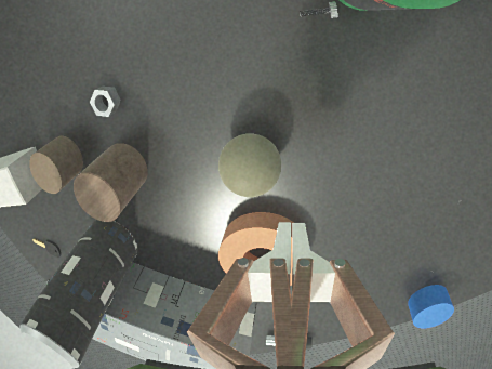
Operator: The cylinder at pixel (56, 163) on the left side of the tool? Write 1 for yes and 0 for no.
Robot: 1
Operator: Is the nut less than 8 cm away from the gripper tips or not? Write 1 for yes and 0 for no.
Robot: 0
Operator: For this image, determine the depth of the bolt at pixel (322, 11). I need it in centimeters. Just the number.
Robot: 15.4
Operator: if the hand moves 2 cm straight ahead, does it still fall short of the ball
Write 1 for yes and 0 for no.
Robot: 1
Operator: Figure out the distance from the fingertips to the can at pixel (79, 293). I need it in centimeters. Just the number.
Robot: 16.5
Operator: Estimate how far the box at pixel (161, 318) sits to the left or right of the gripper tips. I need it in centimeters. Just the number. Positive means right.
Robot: -11.6
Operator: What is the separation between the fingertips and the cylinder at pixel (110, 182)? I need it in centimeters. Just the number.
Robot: 12.0
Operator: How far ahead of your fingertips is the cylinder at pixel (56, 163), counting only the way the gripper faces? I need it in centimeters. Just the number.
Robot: 4.3
